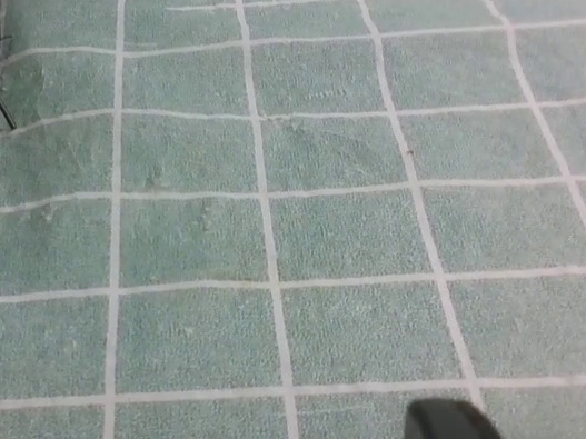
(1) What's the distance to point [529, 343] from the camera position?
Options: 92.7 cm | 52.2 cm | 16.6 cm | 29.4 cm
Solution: 29.4 cm
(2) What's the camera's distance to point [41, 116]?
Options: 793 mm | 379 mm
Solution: 379 mm
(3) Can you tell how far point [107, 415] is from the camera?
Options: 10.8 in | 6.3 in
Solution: 10.8 in
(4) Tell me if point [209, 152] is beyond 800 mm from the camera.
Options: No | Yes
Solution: No
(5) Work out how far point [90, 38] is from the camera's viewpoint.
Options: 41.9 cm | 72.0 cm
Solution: 41.9 cm
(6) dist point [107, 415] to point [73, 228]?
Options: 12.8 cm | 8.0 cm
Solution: 8.0 cm
